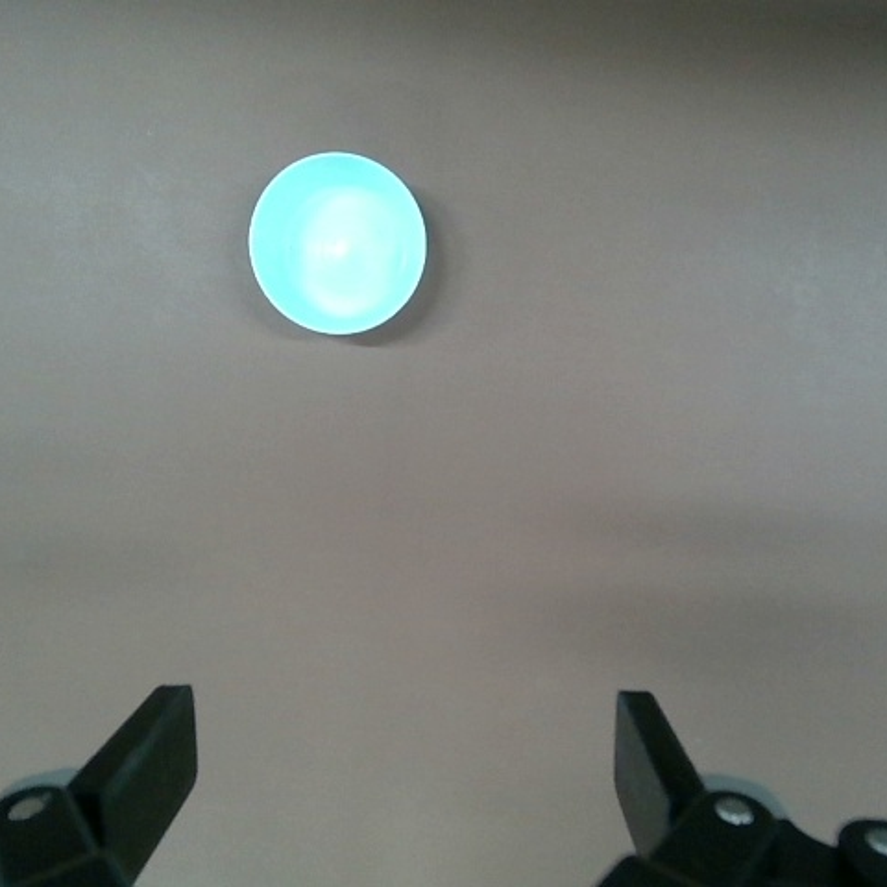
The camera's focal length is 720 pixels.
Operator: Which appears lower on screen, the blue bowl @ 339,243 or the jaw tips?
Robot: the jaw tips
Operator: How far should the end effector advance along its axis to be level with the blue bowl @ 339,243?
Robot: 37.6 centimeters
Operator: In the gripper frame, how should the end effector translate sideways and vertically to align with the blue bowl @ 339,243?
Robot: left by 7.3 centimeters and up by 16.5 centimeters
